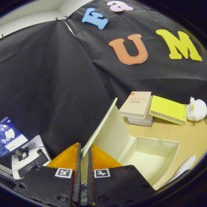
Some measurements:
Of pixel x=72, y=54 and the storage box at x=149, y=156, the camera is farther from pixel x=72, y=54.
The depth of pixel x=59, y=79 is 727 mm.
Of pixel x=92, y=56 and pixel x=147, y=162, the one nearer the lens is pixel x=147, y=162.
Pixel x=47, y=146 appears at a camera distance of 705 mm.
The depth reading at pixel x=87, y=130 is 954 mm.
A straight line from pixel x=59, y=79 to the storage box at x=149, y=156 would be 910 mm long.
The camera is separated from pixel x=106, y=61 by 822 mm.
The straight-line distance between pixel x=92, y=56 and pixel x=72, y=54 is 219 mm.
